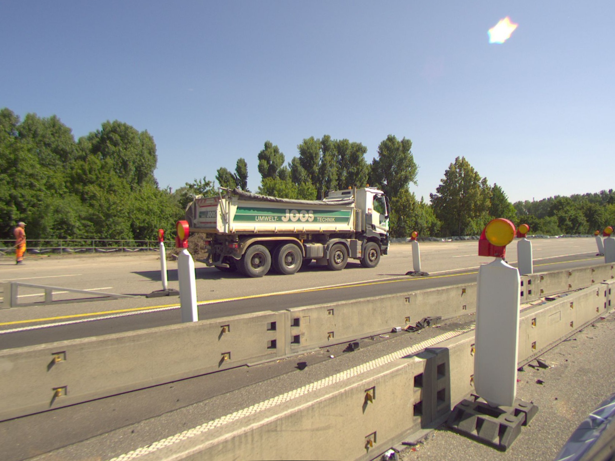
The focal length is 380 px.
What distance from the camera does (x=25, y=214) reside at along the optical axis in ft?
80.4

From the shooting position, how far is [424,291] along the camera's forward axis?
938 cm

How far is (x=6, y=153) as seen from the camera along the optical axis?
84.8 feet

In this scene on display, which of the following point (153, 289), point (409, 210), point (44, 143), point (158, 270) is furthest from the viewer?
point (44, 143)

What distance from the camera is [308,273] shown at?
13586mm

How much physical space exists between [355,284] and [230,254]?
4.20 m

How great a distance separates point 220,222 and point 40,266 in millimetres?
9116

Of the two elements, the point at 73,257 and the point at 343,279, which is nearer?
the point at 343,279

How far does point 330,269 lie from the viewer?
1477 cm

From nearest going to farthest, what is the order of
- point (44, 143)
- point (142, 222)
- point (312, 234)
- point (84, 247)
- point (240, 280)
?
point (240, 280), point (312, 234), point (84, 247), point (142, 222), point (44, 143)

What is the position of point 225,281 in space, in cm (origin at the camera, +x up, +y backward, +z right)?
(-147, -1153, -250)

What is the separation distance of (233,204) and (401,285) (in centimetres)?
554

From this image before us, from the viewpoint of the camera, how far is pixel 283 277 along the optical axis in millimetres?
12513

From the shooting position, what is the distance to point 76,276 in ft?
39.9

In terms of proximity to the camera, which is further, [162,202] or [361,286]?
[162,202]

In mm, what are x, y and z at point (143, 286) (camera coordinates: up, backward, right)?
(-1470, -10339, -4481)

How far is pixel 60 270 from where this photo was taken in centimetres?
1391

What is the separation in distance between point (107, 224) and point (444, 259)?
24014 mm

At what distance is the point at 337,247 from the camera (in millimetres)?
14822

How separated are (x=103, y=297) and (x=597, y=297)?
9.45 meters

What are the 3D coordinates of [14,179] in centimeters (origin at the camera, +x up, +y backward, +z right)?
(339, -2593, -2045)

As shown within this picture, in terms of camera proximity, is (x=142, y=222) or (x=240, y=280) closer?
(x=240, y=280)

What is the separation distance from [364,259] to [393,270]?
1.31 meters
